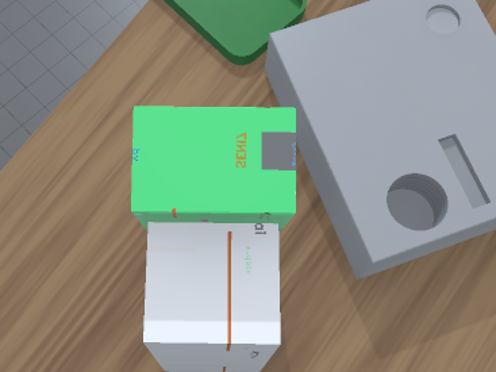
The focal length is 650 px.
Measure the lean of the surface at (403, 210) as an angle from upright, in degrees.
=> 90
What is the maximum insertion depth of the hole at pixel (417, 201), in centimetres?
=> 2.3
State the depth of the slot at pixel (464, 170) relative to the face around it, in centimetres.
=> 0.5
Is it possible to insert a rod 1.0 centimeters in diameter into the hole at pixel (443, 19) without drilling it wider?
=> Yes.
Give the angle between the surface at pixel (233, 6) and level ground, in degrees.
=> 0
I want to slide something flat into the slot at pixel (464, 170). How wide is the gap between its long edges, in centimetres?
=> 1.1
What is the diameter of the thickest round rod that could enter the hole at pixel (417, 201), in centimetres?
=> 3.3
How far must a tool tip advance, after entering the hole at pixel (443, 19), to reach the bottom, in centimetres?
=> 0.3
